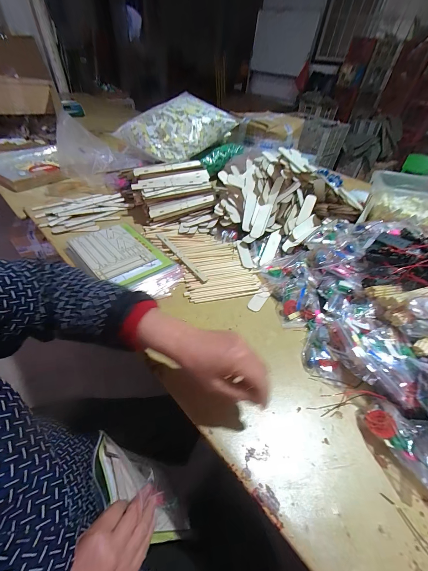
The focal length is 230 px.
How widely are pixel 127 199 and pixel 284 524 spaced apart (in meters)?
0.79

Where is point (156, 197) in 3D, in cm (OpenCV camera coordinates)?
(-15.5, -23.7, 63.3)

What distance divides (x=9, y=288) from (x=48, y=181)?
719 millimetres

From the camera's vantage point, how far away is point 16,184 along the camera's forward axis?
776 millimetres

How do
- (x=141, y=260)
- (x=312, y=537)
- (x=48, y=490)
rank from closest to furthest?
(x=48, y=490) → (x=312, y=537) → (x=141, y=260)

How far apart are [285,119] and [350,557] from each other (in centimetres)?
132.1

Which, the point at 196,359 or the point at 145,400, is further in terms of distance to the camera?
the point at 145,400

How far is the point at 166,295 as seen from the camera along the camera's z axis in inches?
18.98

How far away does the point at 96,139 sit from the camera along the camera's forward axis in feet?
2.21

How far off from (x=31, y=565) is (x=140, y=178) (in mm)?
690

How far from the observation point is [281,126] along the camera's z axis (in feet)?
3.25

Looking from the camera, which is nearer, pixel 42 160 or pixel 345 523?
pixel 345 523

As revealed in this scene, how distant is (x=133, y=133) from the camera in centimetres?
75.7

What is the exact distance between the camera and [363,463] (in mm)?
304

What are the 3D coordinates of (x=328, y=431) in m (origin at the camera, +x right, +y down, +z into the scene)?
(0.160, 0.203, 0.328)

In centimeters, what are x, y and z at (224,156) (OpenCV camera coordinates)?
(4.1, -48.2, 88.0)

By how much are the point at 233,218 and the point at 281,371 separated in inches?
15.96

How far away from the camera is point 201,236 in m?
0.61

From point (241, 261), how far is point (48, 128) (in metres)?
1.24

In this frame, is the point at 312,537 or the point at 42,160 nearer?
the point at 312,537

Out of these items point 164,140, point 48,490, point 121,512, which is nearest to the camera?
point 48,490

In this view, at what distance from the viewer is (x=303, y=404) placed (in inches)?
13.84

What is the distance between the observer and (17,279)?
0.917 ft
